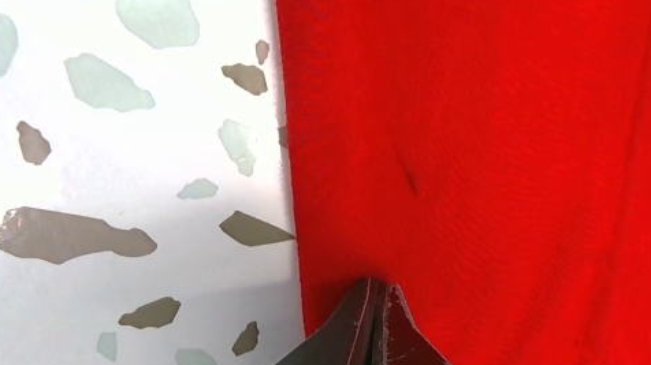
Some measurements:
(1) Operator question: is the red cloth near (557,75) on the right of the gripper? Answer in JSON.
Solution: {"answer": true}
